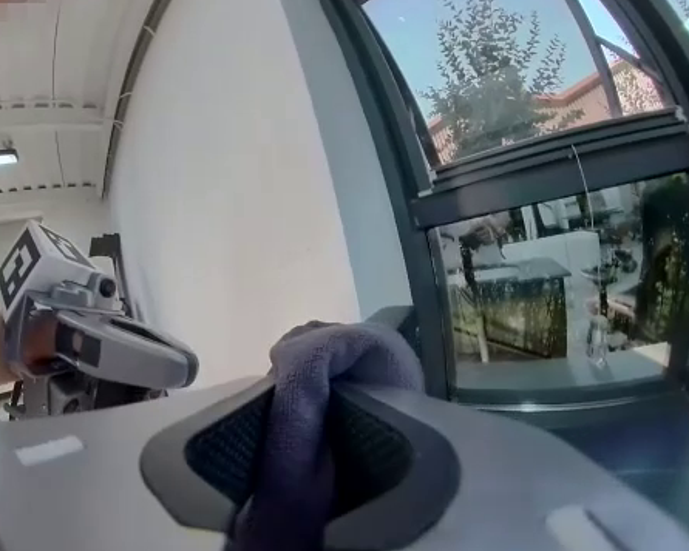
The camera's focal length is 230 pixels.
Please report the distance between the lens and the point at 281,357. Answer in inches. Answer: 3.7 inches
Please report the distance between the lens and the point at 340,280. Answer in inches. Answer: 14.4 inches
Please report the distance between the lens and the point at 108,176. Answer in inches. Answer: 81.5 inches
Please report the distance between the lens and the point at 183,402. Answer in inches. Answer: 2.6 inches
